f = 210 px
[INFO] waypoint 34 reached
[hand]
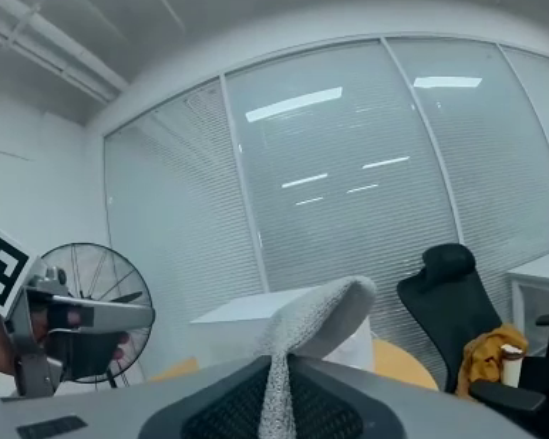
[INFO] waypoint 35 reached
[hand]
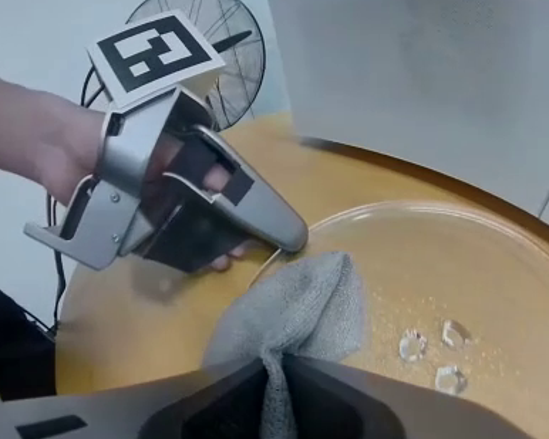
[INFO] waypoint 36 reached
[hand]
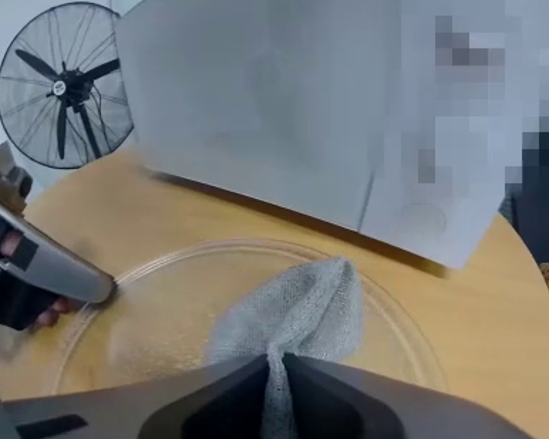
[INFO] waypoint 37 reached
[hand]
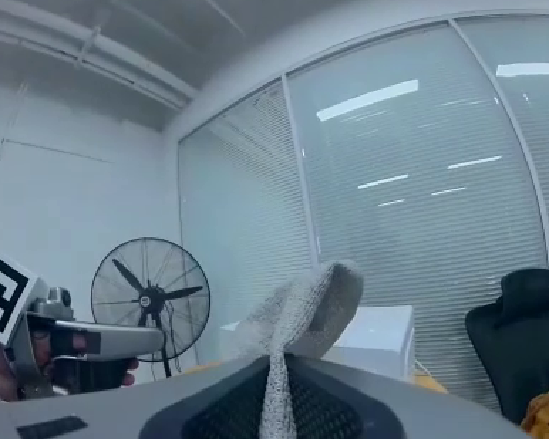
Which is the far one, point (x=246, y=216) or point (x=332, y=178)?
point (x=246, y=216)
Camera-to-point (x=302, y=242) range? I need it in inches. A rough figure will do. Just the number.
44
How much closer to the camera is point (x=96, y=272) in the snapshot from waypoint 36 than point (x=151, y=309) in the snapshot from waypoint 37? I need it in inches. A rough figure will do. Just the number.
40
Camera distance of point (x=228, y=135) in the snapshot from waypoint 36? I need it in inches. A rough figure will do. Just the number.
9
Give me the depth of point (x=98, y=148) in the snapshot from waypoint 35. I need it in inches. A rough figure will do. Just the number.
4
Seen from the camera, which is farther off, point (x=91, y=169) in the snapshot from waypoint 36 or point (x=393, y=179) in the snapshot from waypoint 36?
point (x=91, y=169) in the snapshot from waypoint 36
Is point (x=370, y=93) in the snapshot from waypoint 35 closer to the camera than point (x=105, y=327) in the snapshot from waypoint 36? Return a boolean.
false
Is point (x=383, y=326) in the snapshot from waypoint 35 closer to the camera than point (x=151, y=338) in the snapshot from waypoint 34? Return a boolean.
true
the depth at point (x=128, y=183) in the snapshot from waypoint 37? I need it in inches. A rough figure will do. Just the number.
61
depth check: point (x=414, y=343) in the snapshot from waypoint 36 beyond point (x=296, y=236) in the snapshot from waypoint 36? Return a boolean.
false
